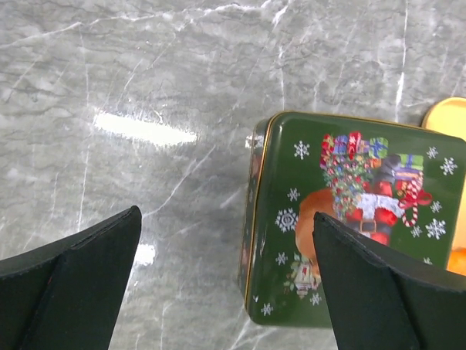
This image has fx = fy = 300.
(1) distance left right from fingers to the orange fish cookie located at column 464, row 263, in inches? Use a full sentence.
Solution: To line the gripper up with the orange fish cookie located at column 464, row 263, it needs to move 9.7 inches to the right.
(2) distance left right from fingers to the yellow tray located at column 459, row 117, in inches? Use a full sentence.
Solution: To line the gripper up with the yellow tray located at column 459, row 117, it needs to move 9.4 inches to the right.
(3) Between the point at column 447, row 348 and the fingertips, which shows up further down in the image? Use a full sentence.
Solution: The point at column 447, row 348 is further down in the image.
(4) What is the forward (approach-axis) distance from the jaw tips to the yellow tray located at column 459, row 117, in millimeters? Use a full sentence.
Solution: Along the tool axis, the yellow tray located at column 459, row 117 sits beyond the tool tip by 176 millimeters.
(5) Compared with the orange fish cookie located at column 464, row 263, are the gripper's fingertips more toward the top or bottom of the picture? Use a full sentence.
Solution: The gripper's fingertips are closer to the top edge than the orange fish cookie located at column 464, row 263.
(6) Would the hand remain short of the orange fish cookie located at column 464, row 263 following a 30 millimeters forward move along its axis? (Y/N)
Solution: Y.
